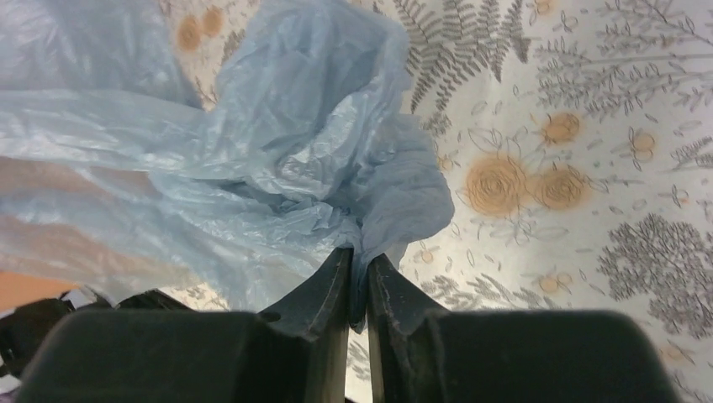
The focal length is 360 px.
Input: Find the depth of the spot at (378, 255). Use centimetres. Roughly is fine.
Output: 13 cm
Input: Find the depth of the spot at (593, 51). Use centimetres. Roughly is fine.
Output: 22 cm
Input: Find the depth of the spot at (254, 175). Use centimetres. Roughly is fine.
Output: 15 cm
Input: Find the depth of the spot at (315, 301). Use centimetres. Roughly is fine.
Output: 9 cm
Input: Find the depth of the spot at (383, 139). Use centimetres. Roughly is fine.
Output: 15 cm
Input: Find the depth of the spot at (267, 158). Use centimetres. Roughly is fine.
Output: 15 cm
